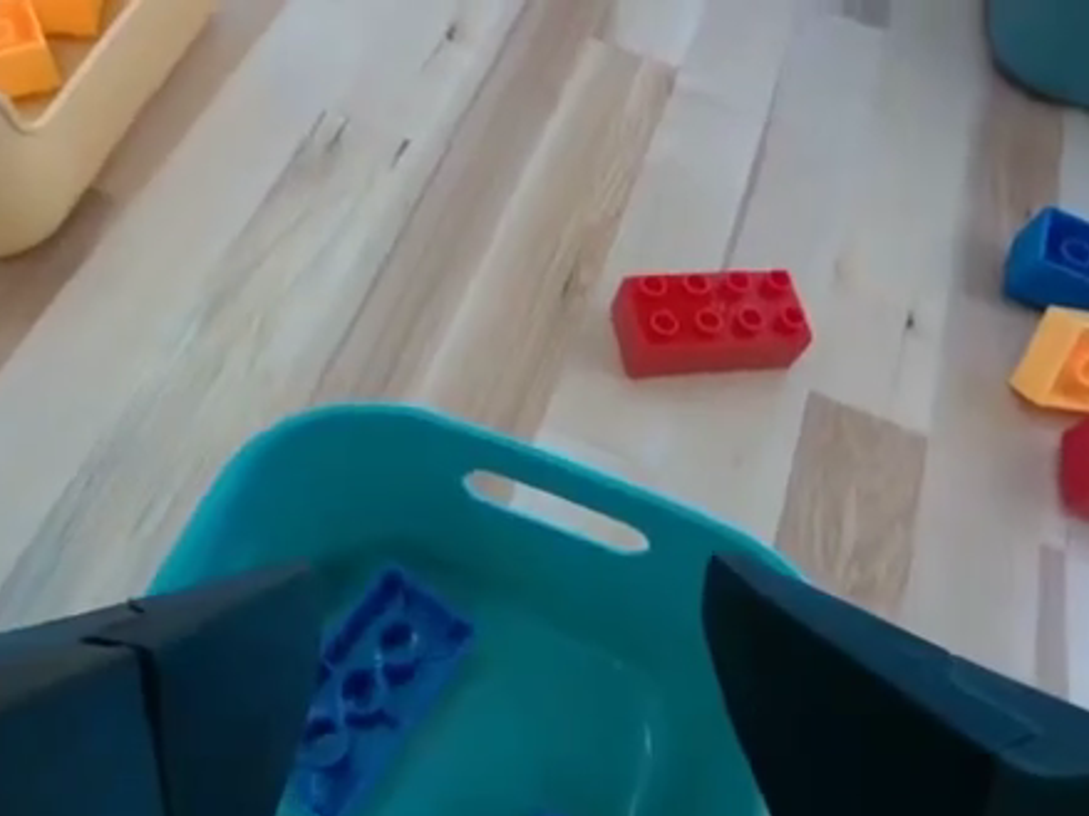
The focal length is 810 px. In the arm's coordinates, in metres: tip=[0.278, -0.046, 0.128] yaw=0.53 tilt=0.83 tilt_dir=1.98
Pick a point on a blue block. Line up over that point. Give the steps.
Blue block: at (398, 643)
Where the gripper would land: (422, 731)
Gap right in the image ~ -0.007 m
Gap up in the image ~ 0.023 m
Image right, in the arm's axes = (cos(yaw), sin(yaw)) = (cos(0.53), sin(0.53)) = (0.863, 0.506)
Image up, in the arm's axes = (-sin(yaw), cos(yaw)) = (-0.506, 0.863)
Move = gap right * image right + gap up * image up = -0.007 * (0.863, 0.506) + 0.023 * (-0.506, 0.863) = (-0.018, 0.016) m
Goal = tip + move = (0.278, -0.046) + (-0.018, 0.016) = (0.260, -0.030) m
Distance to move = sqrt((-0.018)**2 + 0.016**2) = 0.024 m
Lined up already (within 0.02 m)? 0.024 >= 0.02, so no
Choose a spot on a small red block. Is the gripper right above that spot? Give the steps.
Small red block: at (695, 321)
Where the gripper would land: (422, 731)
Gap right in the image ~ 0.091 m
Gap up in the image ~ 0.132 m
Image right, in the arm's axes = (cos(yaw), sin(yaw)) = (cos(0.53), sin(0.53)) = (0.863, 0.506)
Image up, in the arm's axes = (-sin(yaw), cos(yaw)) = (-0.506, 0.863)
Move = gap right * image right + gap up * image up = 0.091 * (0.863, 0.506) + 0.132 * (-0.506, 0.863) = (0.012, 0.160) m
Goal = tip + move = (0.278, -0.046) + (0.012, 0.160) = (0.290, 0.114) m
Distance to move = sqrt(0.012**2 + 0.160**2) = 0.160 m
Lined up (within 0.02 m)? 0.160 >= 0.02, so no
